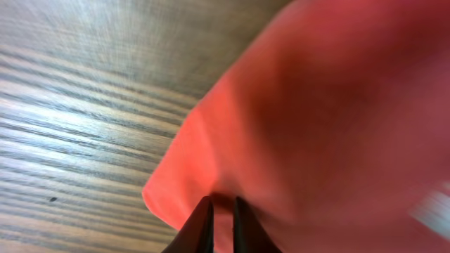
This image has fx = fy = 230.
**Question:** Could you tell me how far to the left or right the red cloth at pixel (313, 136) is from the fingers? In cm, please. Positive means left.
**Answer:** -4.2

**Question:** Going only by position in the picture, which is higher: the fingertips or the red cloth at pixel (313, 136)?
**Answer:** the red cloth at pixel (313, 136)

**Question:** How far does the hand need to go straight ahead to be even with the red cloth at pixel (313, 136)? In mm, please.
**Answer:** 23

